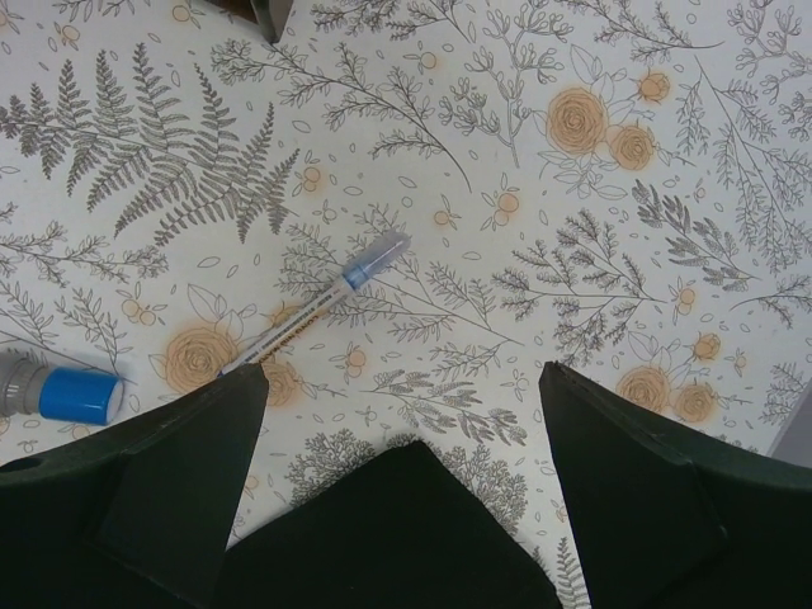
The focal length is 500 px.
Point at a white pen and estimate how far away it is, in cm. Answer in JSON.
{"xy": [385, 250], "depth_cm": 28.7}
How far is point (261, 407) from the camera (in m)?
0.147
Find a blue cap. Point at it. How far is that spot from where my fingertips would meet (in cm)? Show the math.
Where the fingertips would meet: at (401, 374), depth ≈ 14.9 cm
Blue cap: at (80, 396), depth ≈ 25.2 cm
Ahead = object depth - fingertip depth = 25.2 - 14.9 = 10.3 cm
Right of the fingertips ≈ -16.5 cm
Down from the fingertips ≈ 2.5 cm
Straight-line distance = √(ahead² + right² + down²) = √(10.3² + (-16.5)² + 2.5²) = 19.6 cm
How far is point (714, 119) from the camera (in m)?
0.316
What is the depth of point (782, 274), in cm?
33.6
